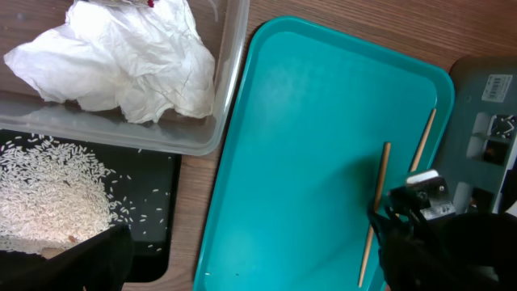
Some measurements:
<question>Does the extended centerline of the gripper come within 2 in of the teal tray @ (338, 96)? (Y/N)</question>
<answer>N</answer>
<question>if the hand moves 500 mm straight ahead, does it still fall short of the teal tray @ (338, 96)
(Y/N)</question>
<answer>N</answer>
